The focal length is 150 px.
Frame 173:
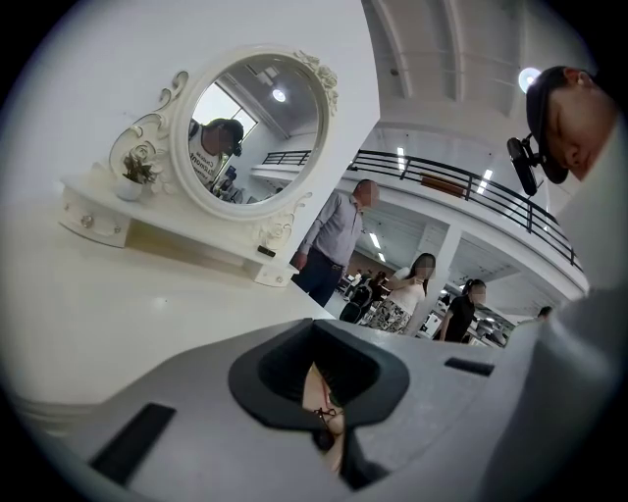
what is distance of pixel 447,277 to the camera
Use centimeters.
About 164.2 cm

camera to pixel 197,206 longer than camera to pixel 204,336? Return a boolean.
True

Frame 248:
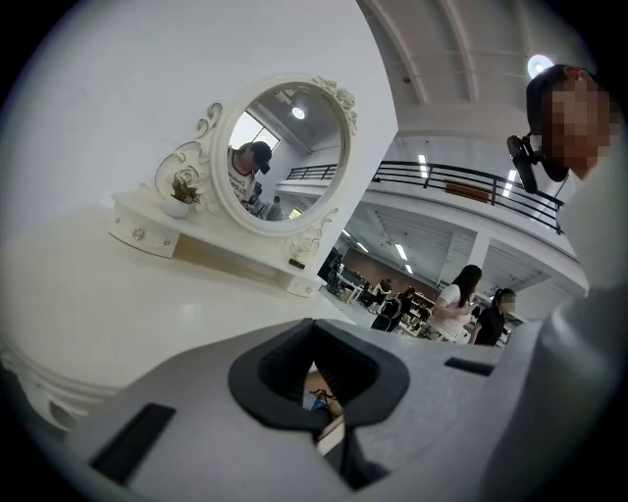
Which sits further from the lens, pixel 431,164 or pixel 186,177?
Pixel 431,164

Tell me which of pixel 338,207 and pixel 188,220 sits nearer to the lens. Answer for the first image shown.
Pixel 188,220

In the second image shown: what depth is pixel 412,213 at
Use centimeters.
About 234.0 cm

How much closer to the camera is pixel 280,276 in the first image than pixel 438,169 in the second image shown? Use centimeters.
178.2 cm

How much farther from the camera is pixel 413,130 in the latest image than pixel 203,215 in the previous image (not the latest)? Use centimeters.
236.6 cm

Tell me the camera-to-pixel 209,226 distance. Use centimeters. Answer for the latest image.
About 39.0 cm

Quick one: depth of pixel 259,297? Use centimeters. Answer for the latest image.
About 38.6 cm

